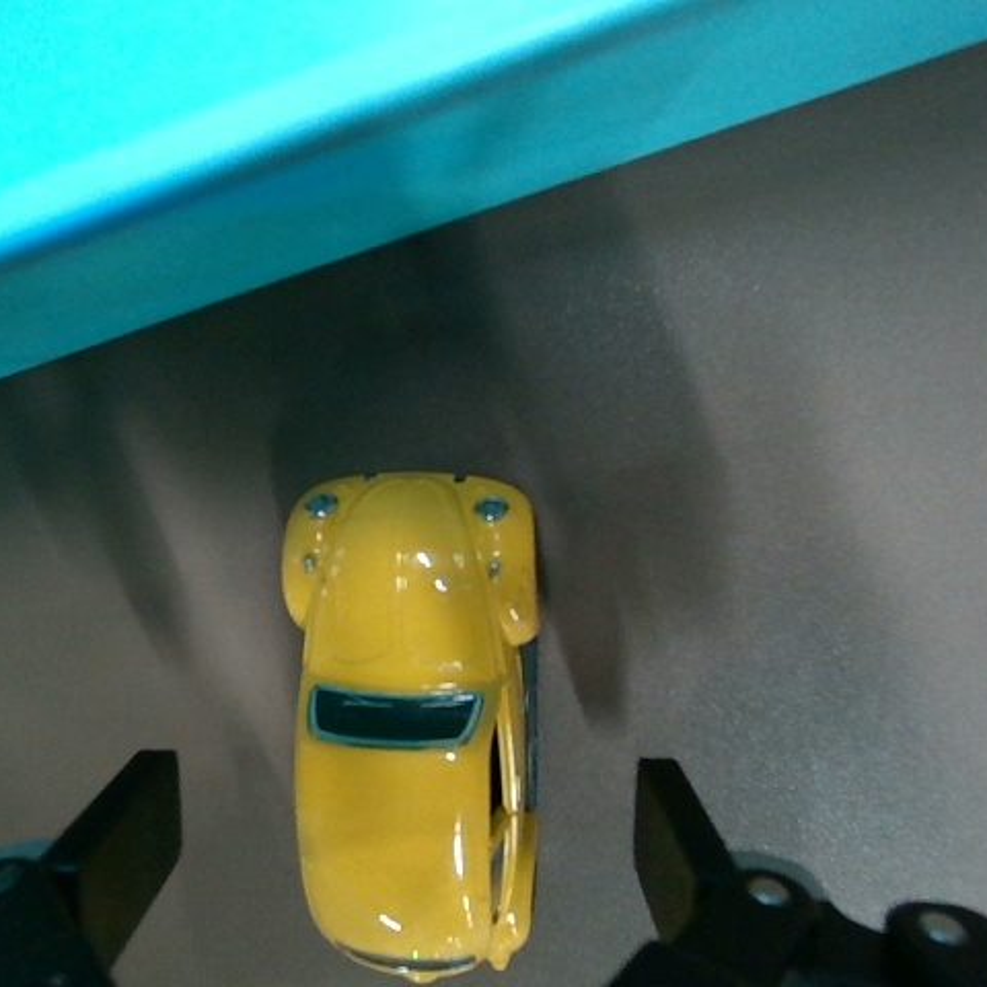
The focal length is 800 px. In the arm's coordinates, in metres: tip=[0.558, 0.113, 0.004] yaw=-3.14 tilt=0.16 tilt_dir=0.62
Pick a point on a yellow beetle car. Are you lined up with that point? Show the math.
Yellow beetle car: at (406, 718)
Spot straight below the gripper: (408, 803)
Error right in the picture ≈ 0.004 m
Error up in the picture ≈ 0.028 m
Picture right, in the arm's axes = (cos(yaw), sin(yaw)) = (cos(-3.14), sin(-3.14)) = (-1.000, -0.002)
Picture up, in the arm's axes = (-sin(yaw), cos(yaw)) = (0.002, -1.000)
Move = error right × picture right + error up × picture up = 0.004 × (-1.000, -0.002) + 0.028 × (0.002, -1.000) = (-0.004, -0.028) m
Goal = tip + move = (0.558, 0.113) + (-0.004, -0.028) = (0.554, 0.085) m
Distance to move = √((-0.004)² + (-0.028)²) = 0.028 m
Lined up (within 0.02 m)? 0.028 ≥ 0.02, so no
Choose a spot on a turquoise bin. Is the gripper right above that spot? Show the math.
Turquoise bin: at (103, 184)
Spot straight below the gripper: (408, 803)
Error right in the picture ≈ -0.014 m
Error up in the picture ≈ 0.108 m
Picture right, in the arm's axes = (cos(yaw), sin(yaw)) = (cos(-3.14), sin(-3.14)) = (-1.000, -0.002)
Picture up, in the arm's axes = (-sin(yaw), cos(yaw)) = (0.002, -1.000)
Move = error right × picture right + error up × picture up = -0.014 × (-1.000, -0.002) + 0.108 × (0.002, -1.000) = (0.014, -0.108) m
Goal = tip + move = (0.558, 0.113) + (0.014, -0.108) = (0.572, 0.005) m
Distance to move = √(0.014² + (-0.108)²) = 0.109 m
Lined up (within 0.02 m)? 0.109 ≥ 0.02, so no
